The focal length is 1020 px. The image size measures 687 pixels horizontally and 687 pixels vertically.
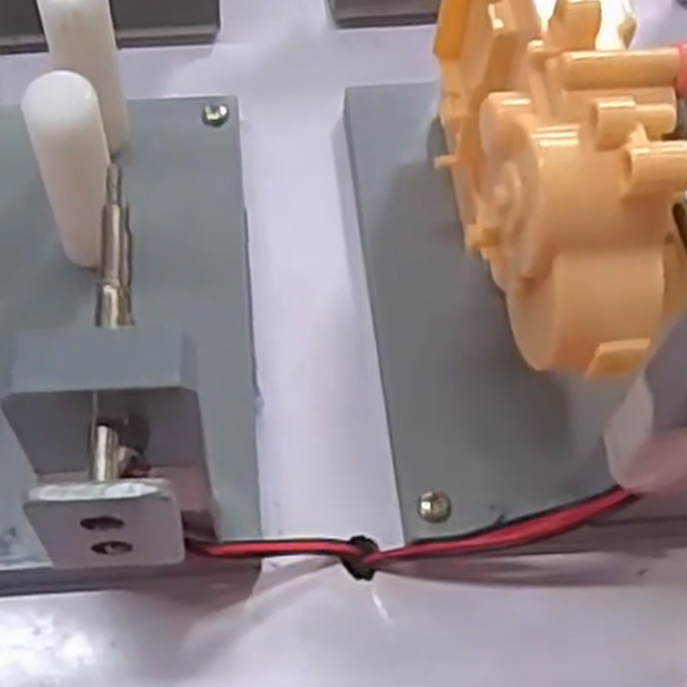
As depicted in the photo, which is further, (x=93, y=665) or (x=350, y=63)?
(x=350, y=63)

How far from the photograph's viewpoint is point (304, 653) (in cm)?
20.6

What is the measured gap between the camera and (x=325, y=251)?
24.9 cm

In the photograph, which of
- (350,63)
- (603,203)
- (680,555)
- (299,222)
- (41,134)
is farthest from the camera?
(350,63)

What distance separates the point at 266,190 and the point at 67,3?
71mm

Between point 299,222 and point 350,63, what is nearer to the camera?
point 299,222

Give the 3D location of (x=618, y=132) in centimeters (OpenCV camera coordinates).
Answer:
(4.4, -3.4, 16.7)

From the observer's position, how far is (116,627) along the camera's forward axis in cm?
20.4

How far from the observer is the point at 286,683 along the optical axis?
7.99 inches

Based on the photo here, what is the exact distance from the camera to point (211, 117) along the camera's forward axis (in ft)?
0.829

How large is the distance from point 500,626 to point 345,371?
6.3cm

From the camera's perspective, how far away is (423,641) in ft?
0.680

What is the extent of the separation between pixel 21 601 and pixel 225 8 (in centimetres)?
17.1

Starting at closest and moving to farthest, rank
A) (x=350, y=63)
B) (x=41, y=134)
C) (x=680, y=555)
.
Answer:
(x=41, y=134) → (x=680, y=555) → (x=350, y=63)

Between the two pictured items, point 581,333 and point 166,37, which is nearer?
point 581,333

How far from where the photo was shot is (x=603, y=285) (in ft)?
0.576

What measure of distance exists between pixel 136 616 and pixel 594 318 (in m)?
0.106

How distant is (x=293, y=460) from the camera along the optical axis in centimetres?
22.4

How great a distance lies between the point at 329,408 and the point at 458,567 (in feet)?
0.144

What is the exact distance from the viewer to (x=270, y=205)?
25.4 cm

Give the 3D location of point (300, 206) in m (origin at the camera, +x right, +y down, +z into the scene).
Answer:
(-0.011, -0.035, 0.255)

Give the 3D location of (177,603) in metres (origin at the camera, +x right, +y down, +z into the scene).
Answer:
(-0.033, 0.052, 0.208)

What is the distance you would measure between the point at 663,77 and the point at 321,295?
0.321 ft
